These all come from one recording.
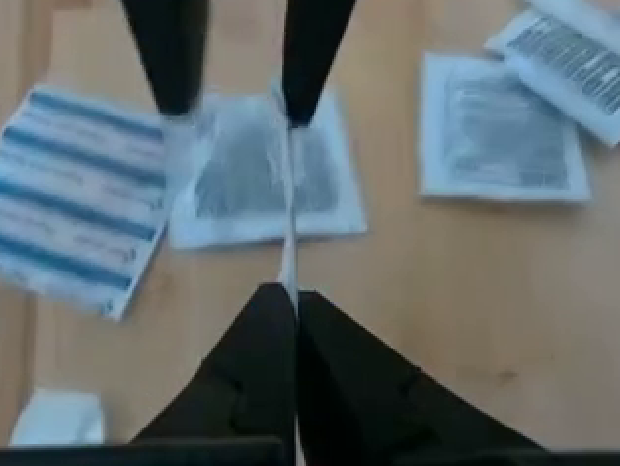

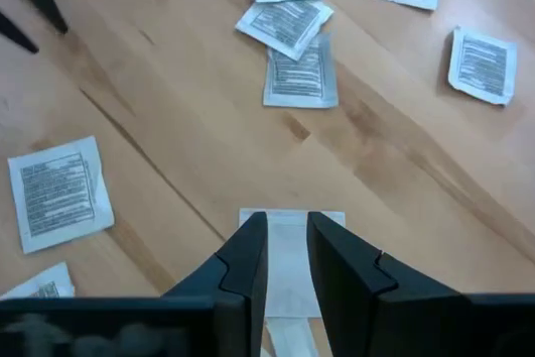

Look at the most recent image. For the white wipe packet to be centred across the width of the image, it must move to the left.
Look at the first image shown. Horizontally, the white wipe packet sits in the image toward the right.
